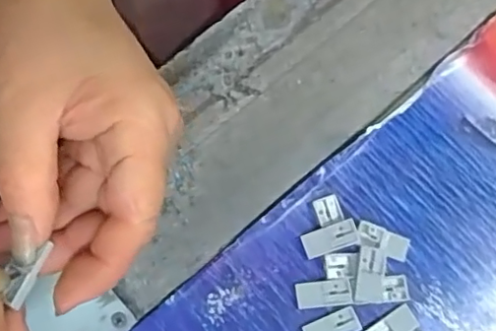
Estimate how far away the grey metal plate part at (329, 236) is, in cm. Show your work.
Opposite edges: (303, 248), (357, 230)
Real size ≈ 3.0 cm
Size in pixels = √((357 − 303)² + (248 − 230)²) = 57 px
Focal length ≈ 570 px
Distance from the camera = focal length × real size ÷ size in pixels = 570 × 3.0 ÷ 57 = 30.0 cm
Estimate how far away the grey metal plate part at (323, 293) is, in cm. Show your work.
Opposite edges: (295, 296), (352, 290)
Real size ≈ 2.9 cm
Size in pixels = √((352 − 295)² + (296 − 290)²) = 57 px
Distance from the camera = focal length × real size ÷ size in pixels = 570 × 2.9 ÷ 57 = 29.0 cm
